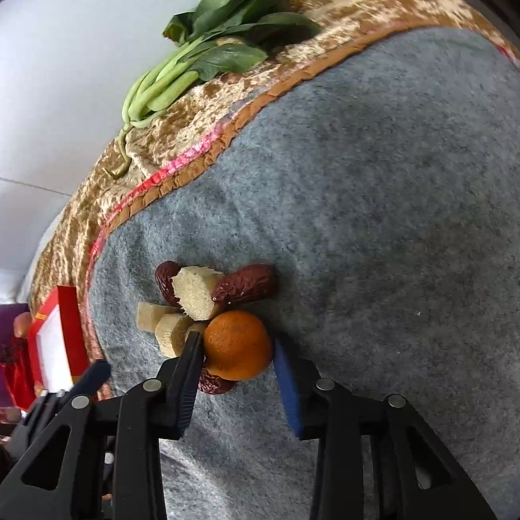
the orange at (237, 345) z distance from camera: 0.104m.
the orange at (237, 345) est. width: 0.031m.
